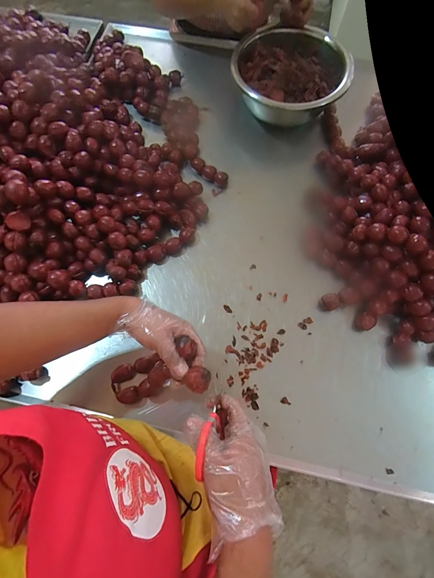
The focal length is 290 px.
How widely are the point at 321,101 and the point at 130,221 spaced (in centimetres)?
51.5

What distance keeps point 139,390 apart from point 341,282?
467 millimetres

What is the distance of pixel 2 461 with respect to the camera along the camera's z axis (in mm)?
259

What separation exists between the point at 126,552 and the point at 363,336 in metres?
0.549

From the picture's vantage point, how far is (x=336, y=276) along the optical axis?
0.637 metres

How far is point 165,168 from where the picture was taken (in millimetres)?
741

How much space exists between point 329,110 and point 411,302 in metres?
0.528

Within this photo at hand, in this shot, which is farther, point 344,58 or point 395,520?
point 395,520

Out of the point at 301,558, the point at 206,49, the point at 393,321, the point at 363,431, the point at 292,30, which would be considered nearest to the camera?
the point at 363,431

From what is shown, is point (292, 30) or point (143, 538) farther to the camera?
point (292, 30)

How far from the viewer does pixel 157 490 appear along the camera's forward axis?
339 mm

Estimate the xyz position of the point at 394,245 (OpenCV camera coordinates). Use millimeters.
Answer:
(345, -85, 570)

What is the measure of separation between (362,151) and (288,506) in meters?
1.306

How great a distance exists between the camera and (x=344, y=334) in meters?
0.617

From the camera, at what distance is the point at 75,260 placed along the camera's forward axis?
622mm

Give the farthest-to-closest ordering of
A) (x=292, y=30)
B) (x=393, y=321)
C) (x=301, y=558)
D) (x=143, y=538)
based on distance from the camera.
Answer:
1. (x=301, y=558)
2. (x=292, y=30)
3. (x=393, y=321)
4. (x=143, y=538)

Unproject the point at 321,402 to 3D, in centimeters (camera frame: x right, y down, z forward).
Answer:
(20.2, 21.9, 56.9)

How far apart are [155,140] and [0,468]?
792 millimetres

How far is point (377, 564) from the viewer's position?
1.127m

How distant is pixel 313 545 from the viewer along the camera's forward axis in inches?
45.06

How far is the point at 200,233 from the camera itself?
69.2 cm

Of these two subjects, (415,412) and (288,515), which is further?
(288,515)

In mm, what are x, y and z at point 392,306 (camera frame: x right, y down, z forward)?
(350, 35, 585)
